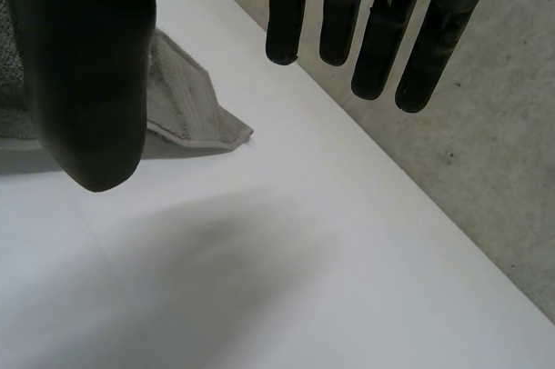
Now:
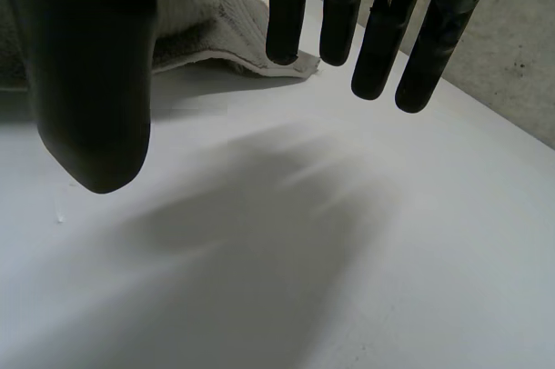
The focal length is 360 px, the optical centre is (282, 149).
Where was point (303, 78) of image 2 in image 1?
[230, 149]
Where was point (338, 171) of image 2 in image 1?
[229, 256]
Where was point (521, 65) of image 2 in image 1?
[451, 155]
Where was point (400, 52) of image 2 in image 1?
[350, 118]
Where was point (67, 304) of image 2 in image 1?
out of view
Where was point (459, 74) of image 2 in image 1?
[398, 151]
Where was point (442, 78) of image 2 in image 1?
[383, 150]
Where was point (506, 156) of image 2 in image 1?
[414, 243]
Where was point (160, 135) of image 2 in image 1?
[56, 207]
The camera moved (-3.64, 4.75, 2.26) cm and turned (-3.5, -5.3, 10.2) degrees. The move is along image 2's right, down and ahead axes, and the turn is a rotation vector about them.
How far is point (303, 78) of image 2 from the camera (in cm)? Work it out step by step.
In image 1: (230, 149)
Lens distortion: small
Without the rotation = (230, 149) rotated by (3.5, 5.3, -10.2) degrees = (262, 133)
Disparity in y = 133 - 78 = 55 px
Pixels from centre = 133 - 149 = -16 px
Depth = (focal length × move down - pixels from centre × move ahead) / disparity = (360 × 4.75 - (-16) × 2.26) / 55 = (1710 - (-36.16)) / 55 = 1746.16 / 55 = 31.7 cm
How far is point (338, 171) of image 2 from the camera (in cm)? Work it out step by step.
In image 1: (229, 256)
Lens distortion: small
Without the rotation = (229, 256) rotated by (3.5, 5.3, -10.2) degrees = (280, 236)
Disparity in y = 236 - 171 = 65 px
Pixels from centre = 236 - 149 = 87 px
Depth = (focal length × move down - pixels from centre × move ahead) / disparity = (360 × 4.75 - 87 × 2.26) / 65 = (1710 - 196.62) / 65 = 1513.38 / 65 = 23.3 cm
